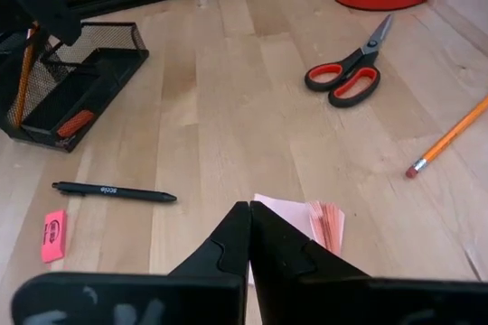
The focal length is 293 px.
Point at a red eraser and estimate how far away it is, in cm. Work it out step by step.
Position in the image: (75, 123)
Edges: (59, 136), (91, 112)
Size in the image = sqrt((91 - 59)^2 + (136 - 112)^2) = 40 px
Physical size: about 4.9 cm
Distance = focal length * physical size / size in the image = 293 * 4.9 / 40 = 35.9 cm
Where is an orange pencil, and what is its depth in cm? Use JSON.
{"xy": [23, 76], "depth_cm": 35.4}
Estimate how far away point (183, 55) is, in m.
0.436
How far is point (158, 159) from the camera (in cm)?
31.9
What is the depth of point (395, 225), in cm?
22.9
